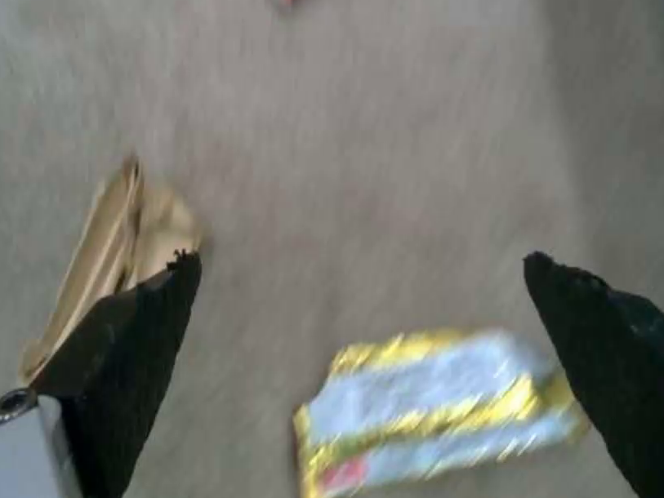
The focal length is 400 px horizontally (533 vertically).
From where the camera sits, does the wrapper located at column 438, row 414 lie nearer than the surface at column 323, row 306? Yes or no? yes
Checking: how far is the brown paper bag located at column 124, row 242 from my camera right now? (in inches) 12.0 inches
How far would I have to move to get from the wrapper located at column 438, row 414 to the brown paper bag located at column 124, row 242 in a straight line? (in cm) 25.2 centimeters
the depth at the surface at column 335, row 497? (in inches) 10.8 inches
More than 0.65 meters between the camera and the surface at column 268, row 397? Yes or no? no
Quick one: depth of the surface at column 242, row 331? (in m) 0.323 meters
